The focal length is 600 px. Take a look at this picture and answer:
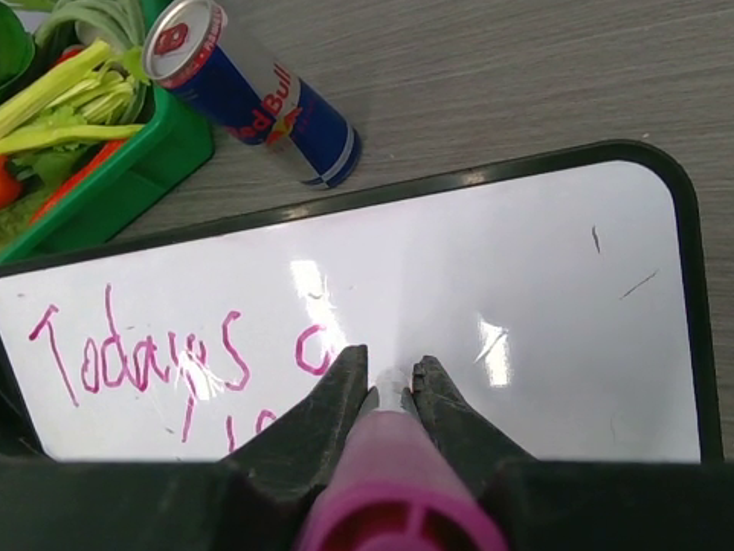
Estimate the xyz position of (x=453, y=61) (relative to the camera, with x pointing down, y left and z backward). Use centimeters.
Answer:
(-13.5, -5.6, -38.0)

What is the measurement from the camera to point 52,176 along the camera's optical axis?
49.5 centimetres

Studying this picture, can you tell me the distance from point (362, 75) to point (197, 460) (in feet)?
0.93

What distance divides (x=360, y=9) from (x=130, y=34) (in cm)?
17.8

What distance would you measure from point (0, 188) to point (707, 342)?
52.9cm

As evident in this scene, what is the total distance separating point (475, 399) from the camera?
193 millimetres

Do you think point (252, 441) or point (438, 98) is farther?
point (438, 98)

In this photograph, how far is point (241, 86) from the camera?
0.32 meters

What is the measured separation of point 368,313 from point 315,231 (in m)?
0.03

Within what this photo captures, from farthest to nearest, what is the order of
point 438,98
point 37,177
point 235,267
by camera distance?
point 37,177 > point 438,98 > point 235,267

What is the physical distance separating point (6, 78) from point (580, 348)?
50.0cm

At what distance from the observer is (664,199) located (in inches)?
6.21

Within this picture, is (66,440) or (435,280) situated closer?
(435,280)

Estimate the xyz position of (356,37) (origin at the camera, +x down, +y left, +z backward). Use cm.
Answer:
(-17.3, 0.7, -44.0)

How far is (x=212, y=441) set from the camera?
0.25 metres

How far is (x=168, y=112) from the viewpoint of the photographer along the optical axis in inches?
17.25

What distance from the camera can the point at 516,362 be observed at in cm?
18.5

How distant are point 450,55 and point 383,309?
0.24m

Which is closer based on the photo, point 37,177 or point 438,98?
point 438,98

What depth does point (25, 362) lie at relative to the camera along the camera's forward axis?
0.28 metres

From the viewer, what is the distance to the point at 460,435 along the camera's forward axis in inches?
3.57

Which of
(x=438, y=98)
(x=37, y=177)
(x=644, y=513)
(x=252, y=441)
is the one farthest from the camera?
(x=37, y=177)

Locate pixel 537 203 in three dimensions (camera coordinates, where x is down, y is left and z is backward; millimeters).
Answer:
(-21, -50, -172)
